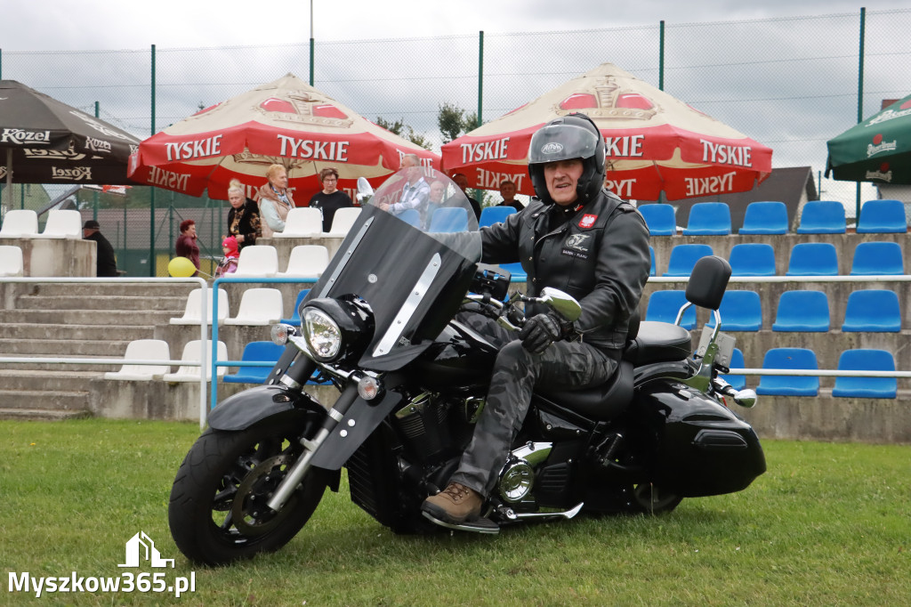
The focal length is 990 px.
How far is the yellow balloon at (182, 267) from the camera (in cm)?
1192.2
